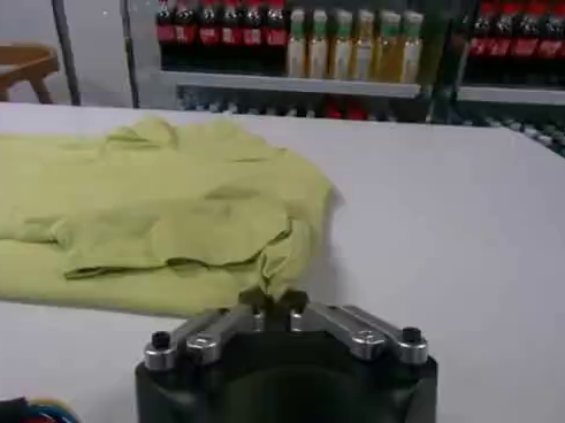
### Tell me the distance between the camera and the spot at pixel <363, 76>.
A) 1236 mm
B) 452 mm
C) 747 mm
A

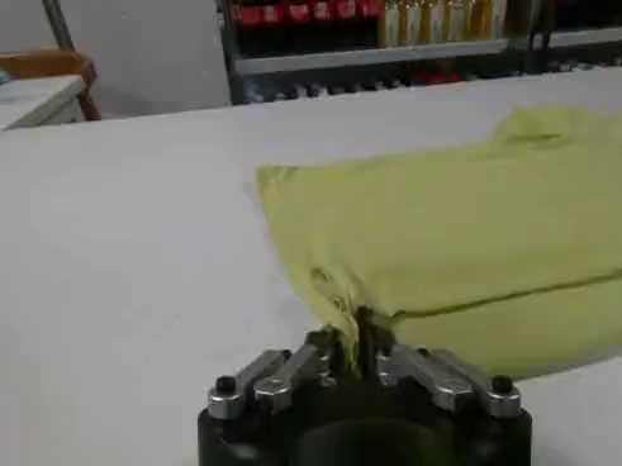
### Tell me the distance between the camera and the spot at pixel <58, 127>.
A) 1027 mm
B) 594 mm
B

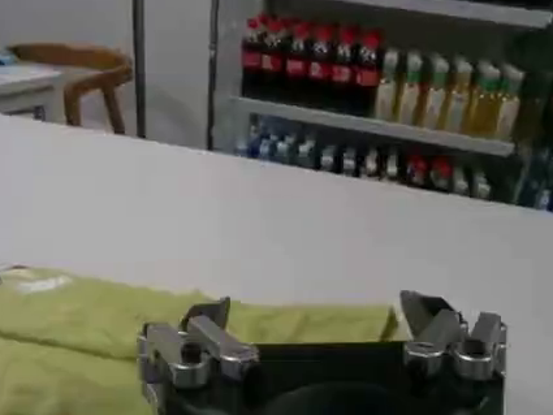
### Tell me the distance between the camera and the spot at pixel <366, 331>.
A) 326 mm
B) 579 mm
A

